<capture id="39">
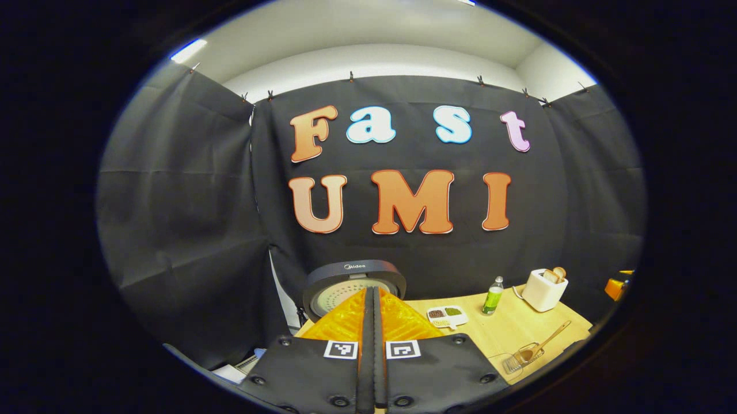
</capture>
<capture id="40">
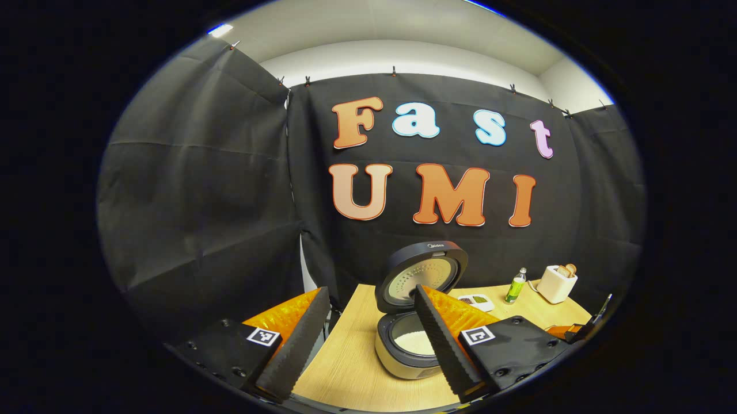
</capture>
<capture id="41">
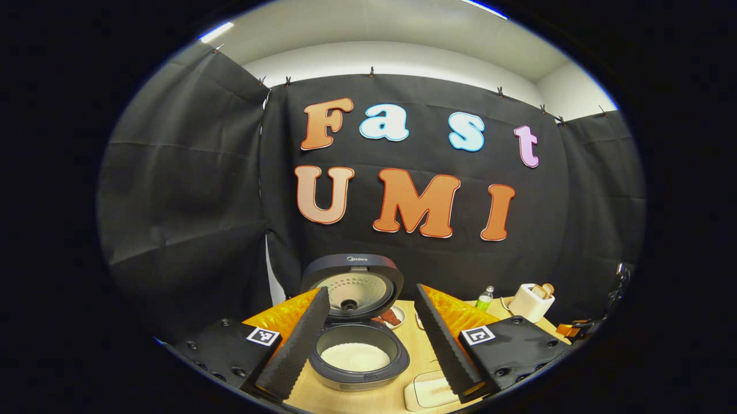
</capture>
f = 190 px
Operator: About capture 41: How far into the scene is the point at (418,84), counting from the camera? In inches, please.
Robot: ~29.6 inches
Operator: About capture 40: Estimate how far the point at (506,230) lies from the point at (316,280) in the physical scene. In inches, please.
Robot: ~46.4 inches
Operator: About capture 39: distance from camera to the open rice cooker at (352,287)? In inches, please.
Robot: ~13.5 inches
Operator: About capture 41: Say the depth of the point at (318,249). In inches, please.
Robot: ~37.3 inches
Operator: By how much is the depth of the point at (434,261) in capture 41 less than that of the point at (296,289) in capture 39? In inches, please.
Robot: 7.5 inches
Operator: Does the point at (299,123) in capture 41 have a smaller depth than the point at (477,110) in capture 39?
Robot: no
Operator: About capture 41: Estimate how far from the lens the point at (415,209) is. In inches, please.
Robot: ~31.7 inches
